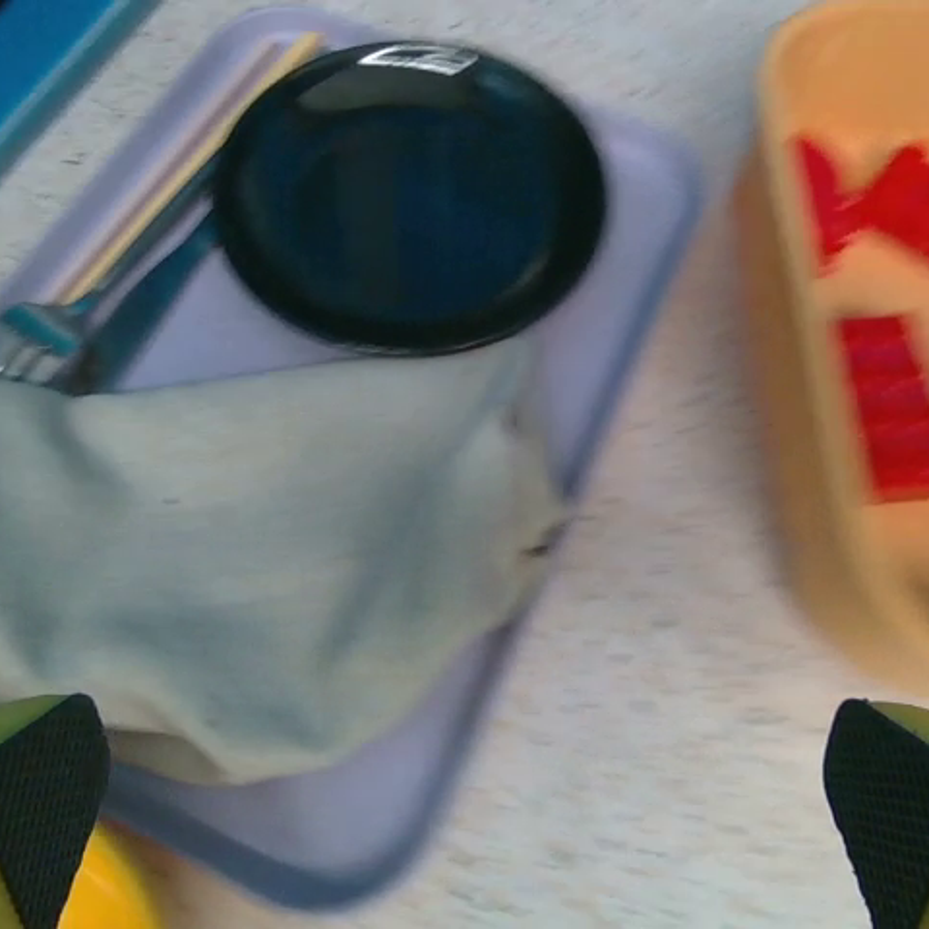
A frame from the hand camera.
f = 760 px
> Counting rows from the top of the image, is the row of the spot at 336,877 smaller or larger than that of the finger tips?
larger
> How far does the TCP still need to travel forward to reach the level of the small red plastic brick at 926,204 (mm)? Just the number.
230
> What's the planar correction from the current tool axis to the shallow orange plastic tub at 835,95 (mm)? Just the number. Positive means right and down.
(142, -68)
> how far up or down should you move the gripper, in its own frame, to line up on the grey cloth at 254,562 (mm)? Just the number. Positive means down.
57
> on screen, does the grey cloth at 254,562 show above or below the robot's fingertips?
above
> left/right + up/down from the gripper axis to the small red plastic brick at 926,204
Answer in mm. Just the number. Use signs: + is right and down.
(172, -32)
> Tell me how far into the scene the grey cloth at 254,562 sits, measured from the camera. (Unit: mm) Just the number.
228
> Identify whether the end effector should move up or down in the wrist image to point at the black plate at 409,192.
up
